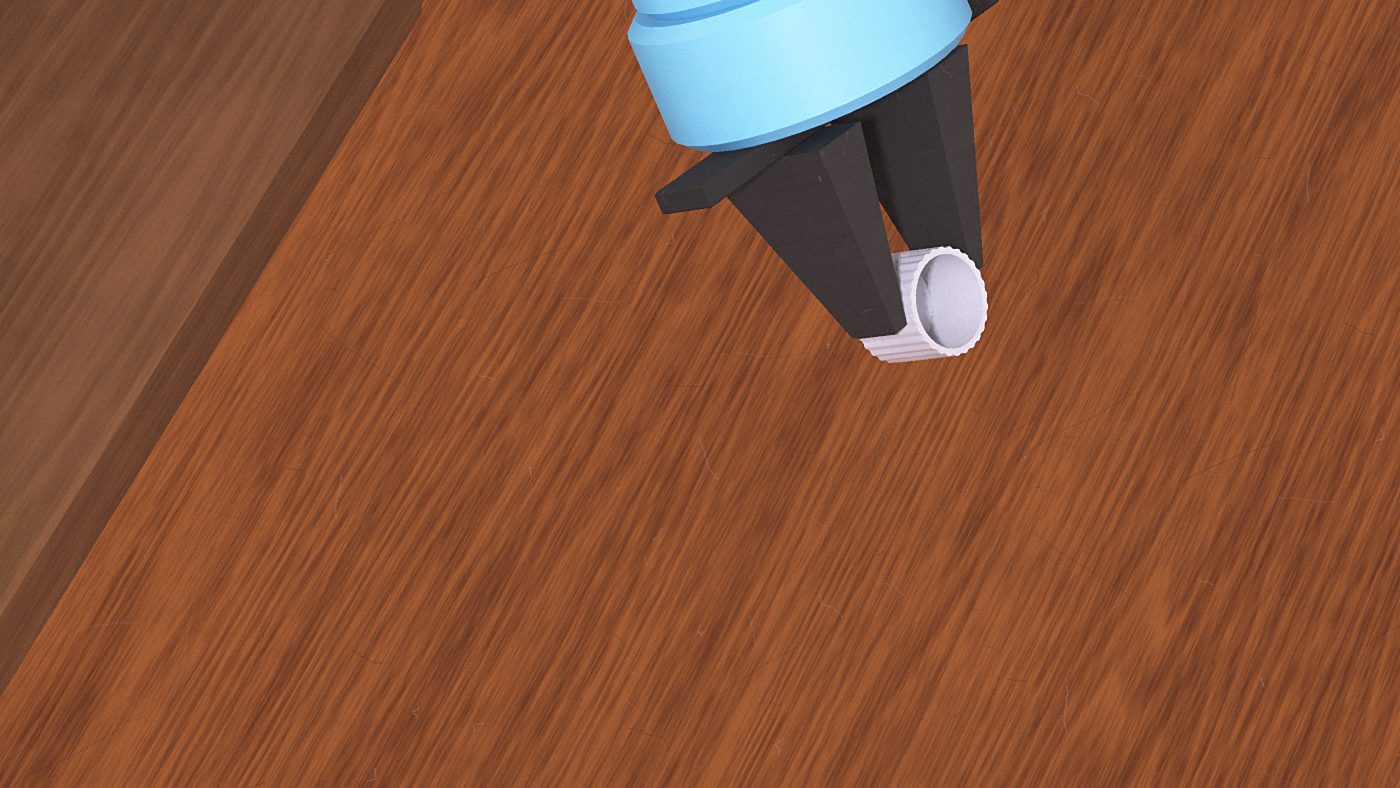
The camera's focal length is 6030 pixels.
Camera-to-cap @ (934, 306) range (m)? -> 1.53 meters.
Is point (947, 320) nearer to the point the photo was taken from than point (412, 781)? -> Yes.
Distance from camera to point (893, 231): does it exceed 4 meters? -> No.
I want to know how far point (401, 228) is from the camera. Answer in m. -> 2.79 meters.
Report the depth value at point (445, 560). Answer in m. -> 2.65 meters.
